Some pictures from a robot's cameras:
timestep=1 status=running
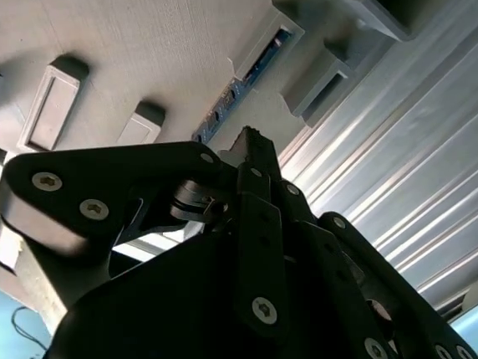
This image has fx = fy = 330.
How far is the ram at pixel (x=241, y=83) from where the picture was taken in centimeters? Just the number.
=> 16.4
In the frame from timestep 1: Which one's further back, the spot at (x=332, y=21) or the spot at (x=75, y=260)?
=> spot at (x=332, y=21)
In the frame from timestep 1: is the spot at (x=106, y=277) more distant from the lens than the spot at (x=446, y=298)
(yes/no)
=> No.
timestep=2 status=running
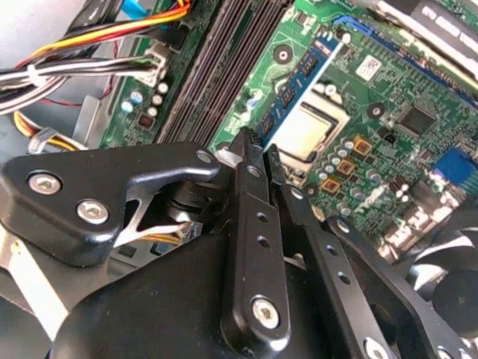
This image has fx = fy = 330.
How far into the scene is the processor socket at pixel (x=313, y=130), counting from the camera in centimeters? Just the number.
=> 22.5
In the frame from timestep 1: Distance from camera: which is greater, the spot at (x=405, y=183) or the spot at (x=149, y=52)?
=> spot at (x=405, y=183)
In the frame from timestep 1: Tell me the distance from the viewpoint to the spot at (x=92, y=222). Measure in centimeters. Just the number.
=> 7.3
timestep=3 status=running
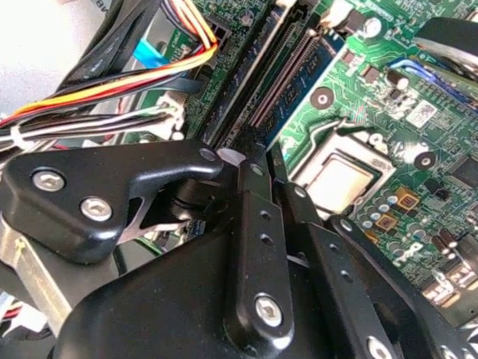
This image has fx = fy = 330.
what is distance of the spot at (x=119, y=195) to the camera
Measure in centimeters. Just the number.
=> 7.9
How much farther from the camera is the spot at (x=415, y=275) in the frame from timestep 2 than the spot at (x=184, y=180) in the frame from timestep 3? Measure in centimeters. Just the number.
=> 11.4
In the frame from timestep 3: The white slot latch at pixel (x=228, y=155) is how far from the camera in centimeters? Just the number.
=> 13.0
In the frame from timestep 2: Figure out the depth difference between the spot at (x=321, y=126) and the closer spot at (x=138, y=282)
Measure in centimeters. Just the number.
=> 15.7
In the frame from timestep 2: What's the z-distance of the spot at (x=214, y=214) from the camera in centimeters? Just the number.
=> 11.6
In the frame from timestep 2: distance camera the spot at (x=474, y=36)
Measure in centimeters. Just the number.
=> 13.5
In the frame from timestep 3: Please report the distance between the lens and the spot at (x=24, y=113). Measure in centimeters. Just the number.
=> 11.6
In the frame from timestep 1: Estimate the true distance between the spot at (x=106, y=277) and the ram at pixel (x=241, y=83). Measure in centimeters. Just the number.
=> 11.8
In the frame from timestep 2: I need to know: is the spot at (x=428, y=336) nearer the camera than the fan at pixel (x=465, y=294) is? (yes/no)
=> Yes.
